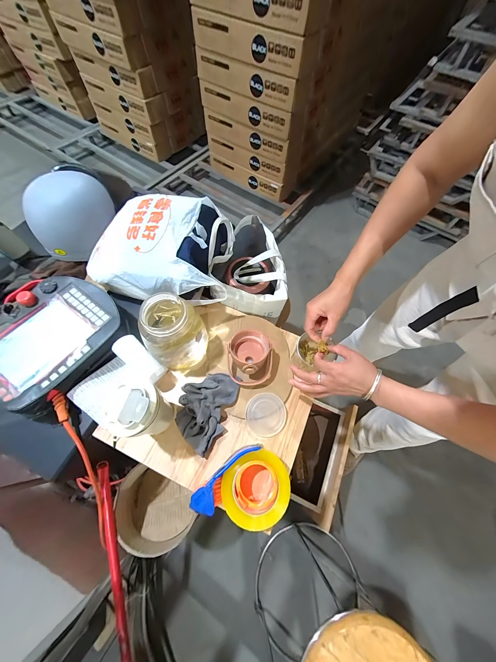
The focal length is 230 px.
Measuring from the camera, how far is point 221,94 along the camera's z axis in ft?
3.997

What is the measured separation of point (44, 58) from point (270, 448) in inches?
107.87

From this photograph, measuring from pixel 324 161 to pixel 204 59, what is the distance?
1020mm

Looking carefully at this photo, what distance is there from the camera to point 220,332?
57.2 cm

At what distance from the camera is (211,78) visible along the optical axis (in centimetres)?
117.5

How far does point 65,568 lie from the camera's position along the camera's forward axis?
0.551 m

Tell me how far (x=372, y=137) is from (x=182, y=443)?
9.365 feet

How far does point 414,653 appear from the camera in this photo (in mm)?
422

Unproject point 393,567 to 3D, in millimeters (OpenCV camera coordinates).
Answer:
(521, 845, 819)

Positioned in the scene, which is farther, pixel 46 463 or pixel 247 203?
pixel 247 203

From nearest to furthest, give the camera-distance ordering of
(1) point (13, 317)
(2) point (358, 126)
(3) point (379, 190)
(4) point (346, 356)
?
(4) point (346, 356), (1) point (13, 317), (3) point (379, 190), (2) point (358, 126)

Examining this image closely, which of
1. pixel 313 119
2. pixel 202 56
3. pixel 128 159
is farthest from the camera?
pixel 128 159

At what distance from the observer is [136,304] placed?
59.2 cm

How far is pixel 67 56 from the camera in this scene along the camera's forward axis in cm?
143.2

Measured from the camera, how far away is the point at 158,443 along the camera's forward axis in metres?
0.469

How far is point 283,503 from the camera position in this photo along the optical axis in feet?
1.290

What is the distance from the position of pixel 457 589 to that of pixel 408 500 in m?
0.271

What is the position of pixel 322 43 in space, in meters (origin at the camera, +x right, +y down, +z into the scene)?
(0.339, -1.310, 1.042)

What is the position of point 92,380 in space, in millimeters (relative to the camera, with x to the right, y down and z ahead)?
(-325, 103, 477)

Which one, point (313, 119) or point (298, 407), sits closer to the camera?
point (298, 407)

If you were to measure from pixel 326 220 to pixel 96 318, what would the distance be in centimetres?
160.9

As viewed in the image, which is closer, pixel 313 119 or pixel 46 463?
pixel 46 463

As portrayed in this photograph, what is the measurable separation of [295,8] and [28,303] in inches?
55.22
